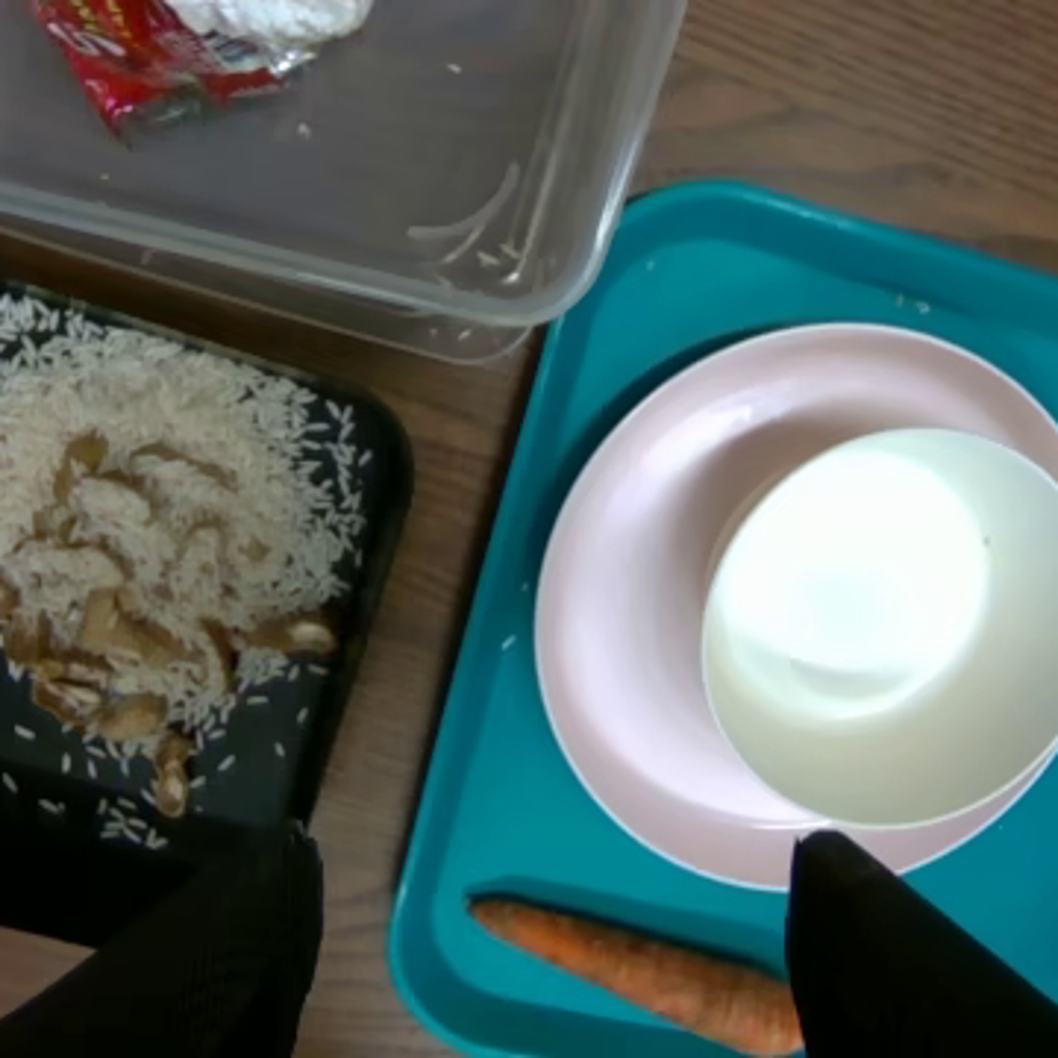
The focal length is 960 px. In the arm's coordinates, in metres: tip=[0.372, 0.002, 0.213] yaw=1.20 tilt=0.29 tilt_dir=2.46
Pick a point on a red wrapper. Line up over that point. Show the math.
Red wrapper: pixel (154, 72)
Where the gripper would land: (494, 520)
Error right in the picture ≈ -0.085 m
Error up in the picture ≈ 0.118 m
Picture right, in the arm's axes = (cos(yaw), sin(yaw)) = (cos(1.20), sin(1.20)) = (0.362, 0.932)
Picture up, in the arm's axes = (-sin(yaw), cos(yaw)) = (-0.932, 0.362)
Move = error right × picture right + error up × picture up = -0.085 × (0.362, 0.932) + 0.118 × (-0.932, 0.362) = (-0.141, -0.037) m
Goal = tip + move = (0.372, 0.002) + (-0.141, -0.037) = (0.231, -0.035) m
Distance to move = √((-0.141)² + (-0.037)²) = 0.146 m
Lined up to begin with (within 0.02 m)? 0.146 ≥ 0.02, so no
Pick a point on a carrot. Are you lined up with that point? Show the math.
Carrot: pixel (709, 994)
Where the gripper would land: (494, 520)
Error right in the picture ≈ 0.073 m
Error up in the picture ≈ -0.163 m
Picture right, in the arm's axes = (cos(yaw), sin(yaw)) = (cos(1.20), sin(1.20)) = (0.362, 0.932)
Picture up, in the arm's axes = (-sin(yaw), cos(yaw)) = (-0.932, 0.362)
Move = error right × picture right + error up × picture up = 0.073 × (0.362, 0.932) + (-0.163) × (-0.932, 0.362) = (0.178, 0.009) m
Goal = tip + move = (0.372, 0.002) + (0.178, 0.009) = (0.550, 0.011) m
Distance to move = √(0.178² + 0.009²) = 0.178 m
Lined up (within 0.02 m)? 0.178 ≥ 0.02, so no
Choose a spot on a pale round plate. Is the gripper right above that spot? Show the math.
Pale round plate: pixel (806, 386)
Where the gripper would land: (494, 520)
Error right in the picture ≈ 0.096 m
Error up in the picture ≈ 0.043 m
Picture right, in the arm's axes = (cos(yaw), sin(yaw)) = (cos(1.20), sin(1.20)) = (0.362, 0.932)
Picture up, in the arm's axes = (-sin(yaw), cos(yaw)) = (-0.932, 0.362)
Move = error right × picture right + error up × picture up = 0.096 × (0.362, 0.932) + 0.043 × (-0.932, 0.362) = (-0.005, 0.105) m
Goal = tip + move = (0.372, 0.002) + (-0.005, 0.105) = (0.367, 0.107) m
Distance to move = √((-0.005)² + 0.105²) = 0.105 m
Lined up (within 0.02 m)? 0.105 ≥ 0.02, so no
